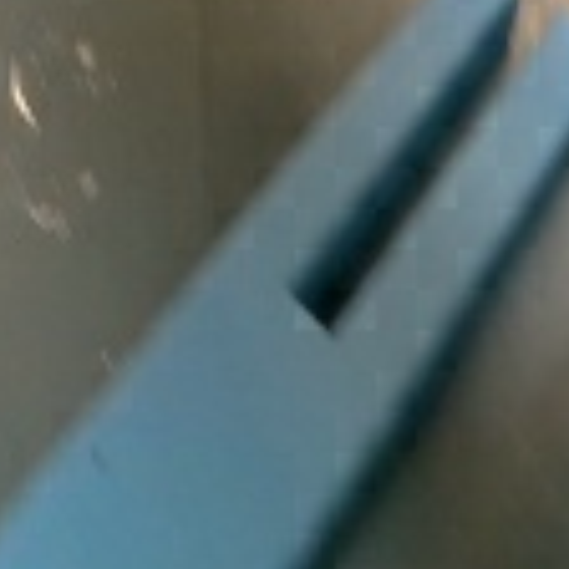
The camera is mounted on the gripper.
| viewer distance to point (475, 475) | 14.2 cm. |
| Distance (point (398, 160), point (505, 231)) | 2.4 cm. |
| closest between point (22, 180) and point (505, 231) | Point (505, 231). |
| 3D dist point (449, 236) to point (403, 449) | 3.0 cm. |
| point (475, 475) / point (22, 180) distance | 10.4 cm. |
